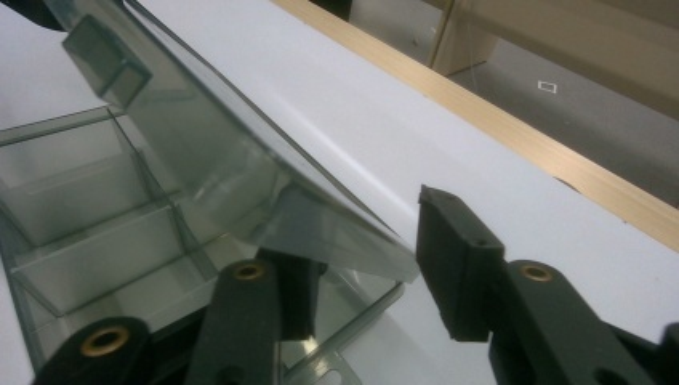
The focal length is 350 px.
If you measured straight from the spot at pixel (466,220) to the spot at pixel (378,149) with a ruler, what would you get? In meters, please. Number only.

0.208

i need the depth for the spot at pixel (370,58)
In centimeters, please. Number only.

44.7

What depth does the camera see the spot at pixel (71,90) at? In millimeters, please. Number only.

283

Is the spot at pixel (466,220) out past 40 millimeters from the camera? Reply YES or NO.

YES.

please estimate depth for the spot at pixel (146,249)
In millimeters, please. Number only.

171

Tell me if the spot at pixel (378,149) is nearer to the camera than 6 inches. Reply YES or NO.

NO.

